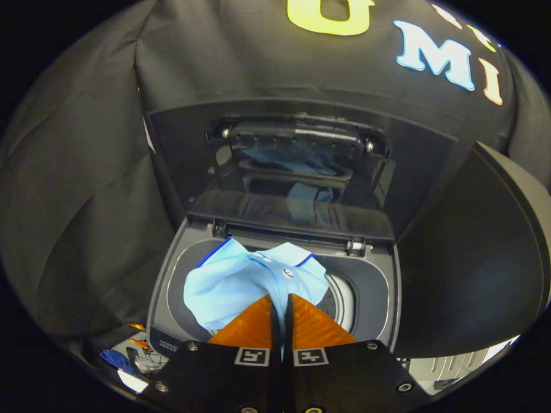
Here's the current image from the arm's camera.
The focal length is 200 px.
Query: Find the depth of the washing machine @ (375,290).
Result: 27cm
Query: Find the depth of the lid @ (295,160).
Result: 21cm
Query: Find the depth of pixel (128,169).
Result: 50cm
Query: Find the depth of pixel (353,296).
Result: 31cm
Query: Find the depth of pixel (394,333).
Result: 20cm
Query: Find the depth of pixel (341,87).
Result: 55cm
